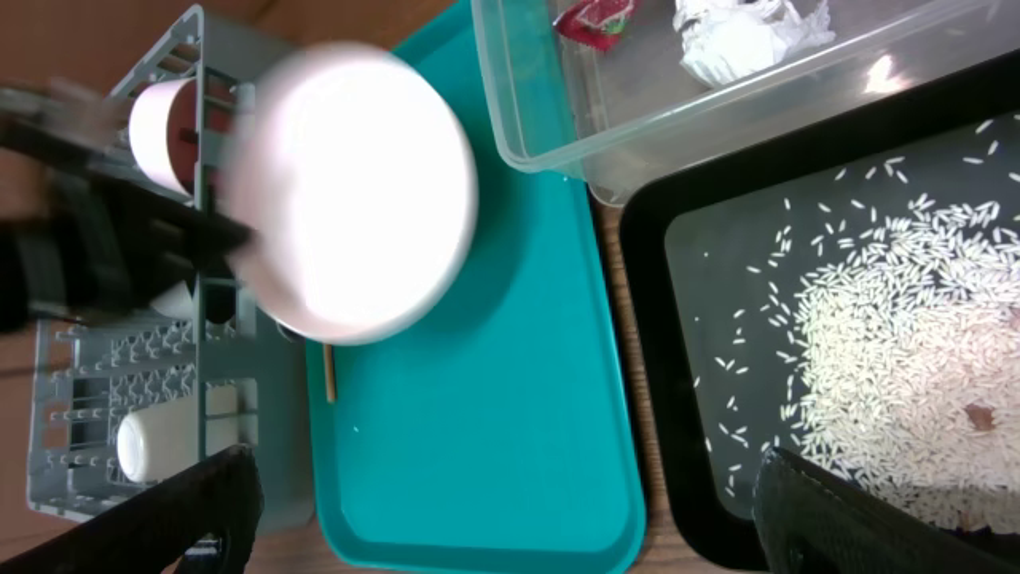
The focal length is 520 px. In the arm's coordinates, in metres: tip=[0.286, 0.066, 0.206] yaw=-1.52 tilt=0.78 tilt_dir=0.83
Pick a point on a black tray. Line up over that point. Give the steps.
Black tray: at (976, 94)
Spot straight below the gripper: (739, 387)
Gap right in the picture ~ 0.096 m
Gap up in the picture ~ 0.122 m
Picture right, in the arm's axes = (cos(yaw), sin(yaw)) = (cos(-1.52), sin(-1.52)) = (0.051, -0.999)
Picture up, in the arm's axes = (-sin(yaw), cos(yaw)) = (0.999, 0.051)
Move = gap right * picture right + gap up * picture up = 0.096 * (0.051, -0.999) + 0.122 * (0.999, 0.051) = (0.127, -0.090) m
Target = tip + move = (0.286, 0.066) + (0.127, -0.090) = (0.413, -0.024) m
Length of the move = sqrt(0.127**2 + (-0.090)**2) = 0.156 m
Lined up already (within 0.02 m)? 0.156 >= 0.02, so no
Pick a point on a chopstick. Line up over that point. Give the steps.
Chopstick: at (330, 391)
Spot straight below the gripper: (739, 387)
Gap right in the picture ~ -0.343 m
Gap up in the picture ~ -0.025 m
Picture right, in the arm's axes = (cos(yaw), sin(yaw)) = (cos(-1.52), sin(-1.52)) = (0.051, -0.999)
Picture up, in the arm's axes = (-sin(yaw), cos(yaw)) = (0.999, 0.051)
Move = gap right * picture right + gap up * picture up = -0.343 * (0.051, -0.999) + (-0.025) * (0.999, 0.051) = (-0.042, 0.341) m
Target = tip + move = (0.286, 0.066) + (-0.042, 0.341) = (0.244, 0.407) m
Length of the move = sqrt((-0.042)**2 + 0.341**2) = 0.344 m
Lined up already (within 0.02 m)? 0.344 >= 0.02, so no
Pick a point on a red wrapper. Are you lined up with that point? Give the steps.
Red wrapper: at (593, 26)
Spot straight below the gripper: (739, 387)
Gap right in the picture ~ -0.067 m
Gap up in the picture ~ 0.207 m
Picture right, in the arm's axes = (cos(yaw), sin(yaw)) = (cos(-1.52), sin(-1.52)) = (0.051, -0.999)
Picture up, in the arm's axes = (-sin(yaw), cos(yaw)) = (0.999, 0.051)
Move = gap right * picture right + gap up * picture up = -0.067 * (0.051, -0.999) + 0.207 * (0.999, 0.051) = (0.203, 0.077) m
Target = tip + move = (0.286, 0.066) + (0.203, 0.077) = (0.489, 0.143) m
Length of the move = sqrt(0.203**2 + 0.077**2) = 0.217 m
Lined up (within 0.02 m)? 0.217 >= 0.02, so no
